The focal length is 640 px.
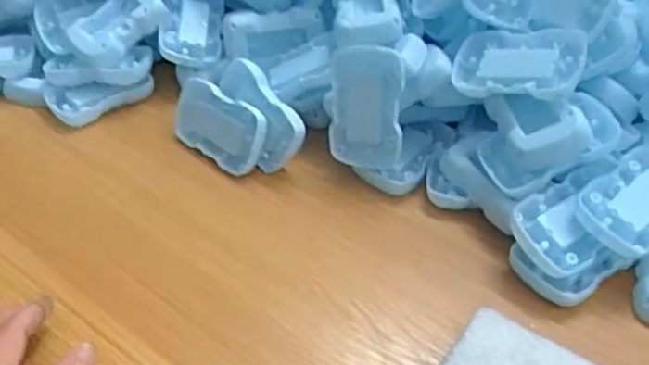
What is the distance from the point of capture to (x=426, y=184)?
47.7 centimetres

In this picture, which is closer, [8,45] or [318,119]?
[318,119]

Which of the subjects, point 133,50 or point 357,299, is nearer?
point 357,299

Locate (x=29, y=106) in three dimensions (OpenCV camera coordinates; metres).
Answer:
(-0.259, -0.066, 0.561)

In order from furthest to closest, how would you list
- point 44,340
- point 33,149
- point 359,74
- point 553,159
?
point 33,149 → point 359,74 → point 553,159 → point 44,340

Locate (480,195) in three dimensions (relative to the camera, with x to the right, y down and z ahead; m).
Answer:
(0.111, 0.009, 0.453)

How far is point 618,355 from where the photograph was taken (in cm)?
38.7

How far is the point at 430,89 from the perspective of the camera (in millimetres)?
471

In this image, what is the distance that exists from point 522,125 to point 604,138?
55 mm

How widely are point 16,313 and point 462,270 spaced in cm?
27.6

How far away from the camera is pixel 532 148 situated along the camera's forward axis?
41.9cm

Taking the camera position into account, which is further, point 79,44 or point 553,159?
point 79,44

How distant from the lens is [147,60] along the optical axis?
0.565 m

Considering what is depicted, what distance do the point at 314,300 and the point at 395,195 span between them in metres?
0.118

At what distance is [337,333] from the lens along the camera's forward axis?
1.274 ft

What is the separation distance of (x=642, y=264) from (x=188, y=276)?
0.979 ft

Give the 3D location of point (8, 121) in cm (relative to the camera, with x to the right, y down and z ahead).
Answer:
(-27.2, -5.2, 55.0)

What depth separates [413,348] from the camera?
38.2 cm

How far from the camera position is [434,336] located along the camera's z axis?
0.389 metres

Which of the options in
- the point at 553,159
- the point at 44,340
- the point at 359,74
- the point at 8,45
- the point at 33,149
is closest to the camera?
the point at 44,340

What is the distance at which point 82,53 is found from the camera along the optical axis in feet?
1.796

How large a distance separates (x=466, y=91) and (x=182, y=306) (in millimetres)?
246

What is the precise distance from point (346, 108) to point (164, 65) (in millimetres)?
205
